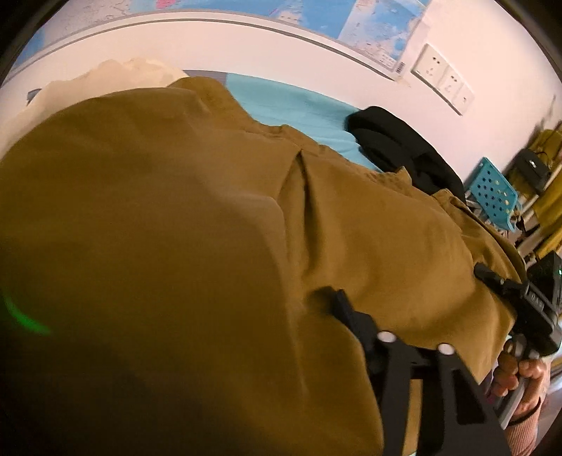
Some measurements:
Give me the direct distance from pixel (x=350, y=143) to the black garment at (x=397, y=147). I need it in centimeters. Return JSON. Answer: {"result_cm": 8.3}
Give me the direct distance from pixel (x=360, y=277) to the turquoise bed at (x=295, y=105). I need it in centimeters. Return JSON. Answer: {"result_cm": 33.3}
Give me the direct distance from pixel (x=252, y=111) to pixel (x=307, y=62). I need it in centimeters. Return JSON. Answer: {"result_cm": 13.3}
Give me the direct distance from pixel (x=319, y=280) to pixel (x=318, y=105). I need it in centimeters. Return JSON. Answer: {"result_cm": 35.5}
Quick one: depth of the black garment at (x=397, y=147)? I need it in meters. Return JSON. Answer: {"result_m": 0.299}
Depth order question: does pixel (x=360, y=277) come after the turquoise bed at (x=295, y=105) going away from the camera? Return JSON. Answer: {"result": false}
